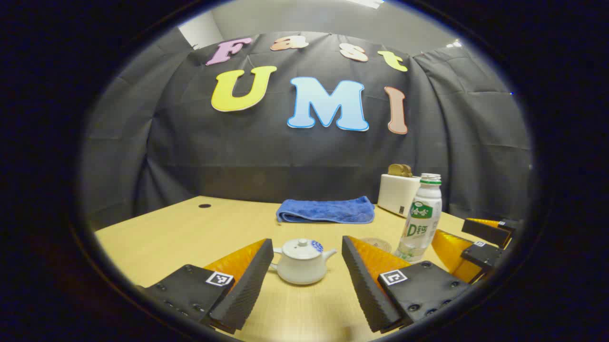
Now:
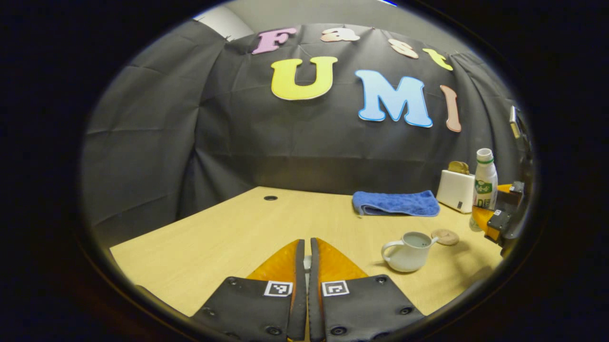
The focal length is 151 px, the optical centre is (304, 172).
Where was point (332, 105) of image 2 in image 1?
[265, 114]
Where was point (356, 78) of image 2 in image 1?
[291, 86]
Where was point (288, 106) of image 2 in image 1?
[224, 117]
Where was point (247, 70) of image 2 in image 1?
[197, 81]
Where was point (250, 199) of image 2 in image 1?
[186, 206]
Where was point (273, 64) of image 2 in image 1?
[218, 76]
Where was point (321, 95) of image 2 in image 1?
[253, 105]
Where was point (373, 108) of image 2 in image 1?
[302, 115]
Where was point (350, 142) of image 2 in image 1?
[278, 150]
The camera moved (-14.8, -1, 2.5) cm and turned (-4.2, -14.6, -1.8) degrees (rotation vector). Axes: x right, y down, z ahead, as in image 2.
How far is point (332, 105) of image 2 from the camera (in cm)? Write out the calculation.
Match in image 1: (265, 114)
Lens distortion: too large to triangulate
Depth by eye ≈ 63.2 cm
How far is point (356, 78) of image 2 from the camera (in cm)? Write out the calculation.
Match in image 1: (291, 86)
Lens distortion: too large to triangulate
Depth by eye ≈ 58.8 cm
